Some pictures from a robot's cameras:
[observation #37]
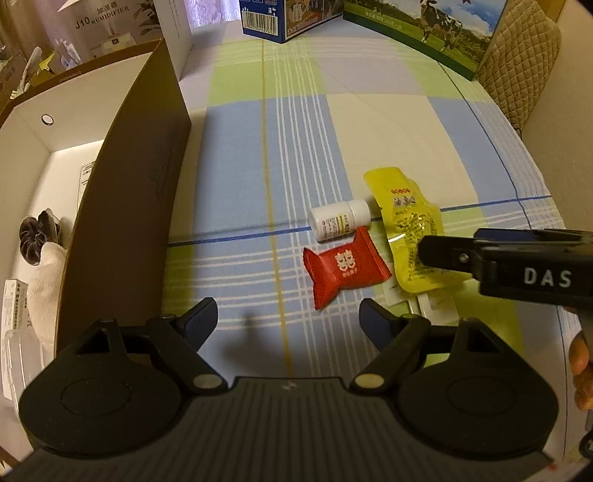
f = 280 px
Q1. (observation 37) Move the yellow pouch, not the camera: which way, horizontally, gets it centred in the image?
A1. left

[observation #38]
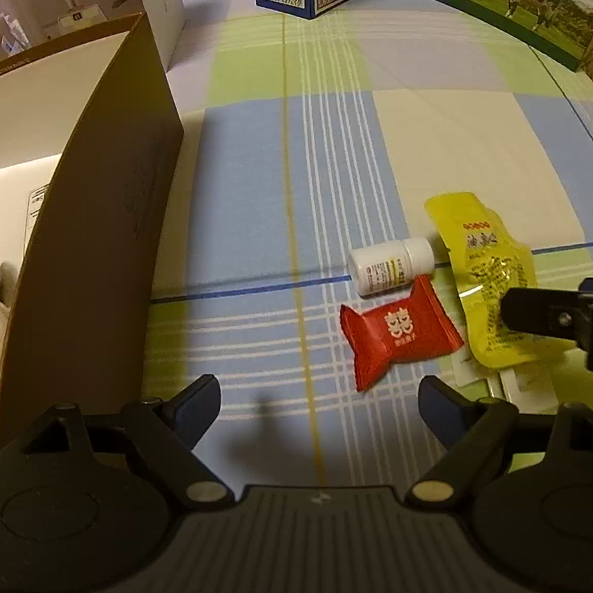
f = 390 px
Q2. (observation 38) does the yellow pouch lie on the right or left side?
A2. right

